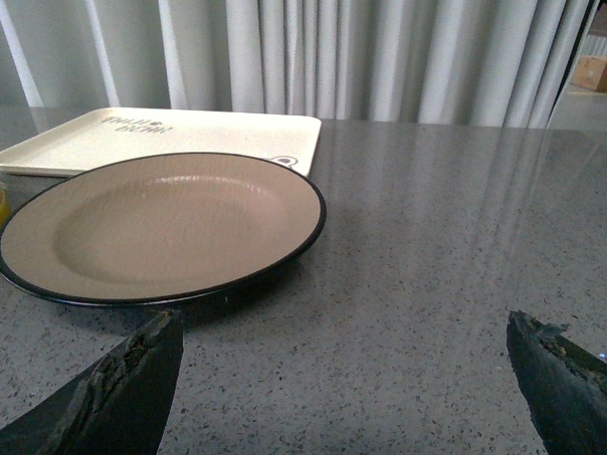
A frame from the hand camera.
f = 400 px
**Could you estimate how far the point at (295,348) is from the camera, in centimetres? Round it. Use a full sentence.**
The point at (295,348) appears at a camera distance of 24cm.

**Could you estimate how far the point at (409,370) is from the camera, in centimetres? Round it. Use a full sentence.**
The point at (409,370) appears at a camera distance of 23cm.

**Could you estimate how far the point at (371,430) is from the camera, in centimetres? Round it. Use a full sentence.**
The point at (371,430) appears at a camera distance of 19cm.

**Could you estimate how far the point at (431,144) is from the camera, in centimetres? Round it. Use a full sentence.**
The point at (431,144) appears at a camera distance of 60cm.

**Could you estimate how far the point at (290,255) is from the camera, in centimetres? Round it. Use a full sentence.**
The point at (290,255) appears at a camera distance of 24cm.

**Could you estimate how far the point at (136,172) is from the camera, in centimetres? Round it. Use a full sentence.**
The point at (136,172) appears at a camera distance of 36cm.

